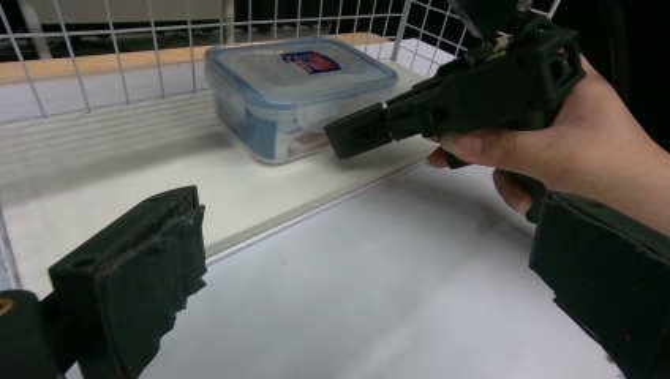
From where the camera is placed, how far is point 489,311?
19.1 cm

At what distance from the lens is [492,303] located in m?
0.196

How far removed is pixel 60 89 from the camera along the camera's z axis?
0.251 metres

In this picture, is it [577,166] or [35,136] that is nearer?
[577,166]

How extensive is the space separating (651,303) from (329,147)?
0.697 feet

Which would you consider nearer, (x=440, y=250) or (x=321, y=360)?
(x=321, y=360)

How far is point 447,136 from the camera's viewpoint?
189 millimetres

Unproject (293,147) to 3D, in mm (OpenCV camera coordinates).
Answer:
(-29, -29, 234)

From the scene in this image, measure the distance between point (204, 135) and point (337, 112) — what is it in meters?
0.098

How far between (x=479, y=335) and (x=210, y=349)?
0.439 feet

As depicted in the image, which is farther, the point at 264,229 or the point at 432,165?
the point at 432,165

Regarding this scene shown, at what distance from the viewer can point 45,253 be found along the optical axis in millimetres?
156

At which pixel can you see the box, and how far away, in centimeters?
[296, 87], 21.6 centimeters

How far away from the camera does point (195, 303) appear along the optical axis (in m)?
0.165

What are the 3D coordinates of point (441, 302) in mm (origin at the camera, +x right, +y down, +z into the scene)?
(59, 63, 191)

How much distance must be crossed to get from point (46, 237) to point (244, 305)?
0.099m

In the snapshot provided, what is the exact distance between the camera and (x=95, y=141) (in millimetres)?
221

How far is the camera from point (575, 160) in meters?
0.170
